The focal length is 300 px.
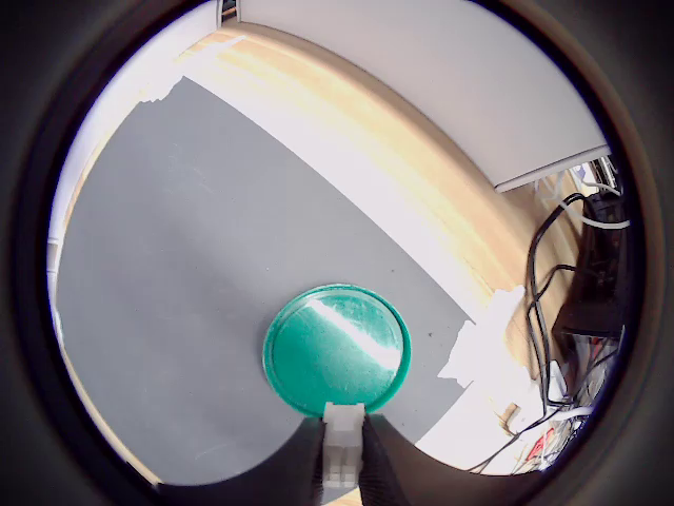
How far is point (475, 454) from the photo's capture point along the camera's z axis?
177 millimetres

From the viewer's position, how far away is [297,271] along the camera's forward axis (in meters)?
0.169

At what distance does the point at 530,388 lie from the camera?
0.185 metres

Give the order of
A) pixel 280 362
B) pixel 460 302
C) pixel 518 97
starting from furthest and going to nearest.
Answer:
pixel 460 302 → pixel 280 362 → pixel 518 97

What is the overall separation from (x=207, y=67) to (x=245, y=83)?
0.060 m

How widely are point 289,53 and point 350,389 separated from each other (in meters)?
0.261

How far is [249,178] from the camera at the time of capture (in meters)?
0.169

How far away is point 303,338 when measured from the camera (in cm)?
16.2

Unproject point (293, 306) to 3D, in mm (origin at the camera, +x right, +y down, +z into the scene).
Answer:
(-25, 24, 161)

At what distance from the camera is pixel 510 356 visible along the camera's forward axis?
186mm

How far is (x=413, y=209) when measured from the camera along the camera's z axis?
18.2 centimetres

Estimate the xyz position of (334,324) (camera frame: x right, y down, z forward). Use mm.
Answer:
(-3, 35, 165)

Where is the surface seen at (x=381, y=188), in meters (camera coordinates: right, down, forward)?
(0.026, -0.045, 0.181)

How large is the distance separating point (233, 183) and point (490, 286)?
185 mm

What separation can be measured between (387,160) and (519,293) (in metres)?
0.144

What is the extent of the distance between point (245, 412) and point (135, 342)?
0.096 metres

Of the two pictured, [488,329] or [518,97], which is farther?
[488,329]

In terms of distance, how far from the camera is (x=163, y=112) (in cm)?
16.2

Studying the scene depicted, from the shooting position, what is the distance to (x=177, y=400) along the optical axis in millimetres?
149

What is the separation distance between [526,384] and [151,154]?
0.376 meters

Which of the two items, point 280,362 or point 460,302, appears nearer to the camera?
point 280,362

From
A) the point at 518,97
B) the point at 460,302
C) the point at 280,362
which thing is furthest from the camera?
the point at 460,302

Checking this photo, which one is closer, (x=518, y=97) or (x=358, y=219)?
(x=518, y=97)
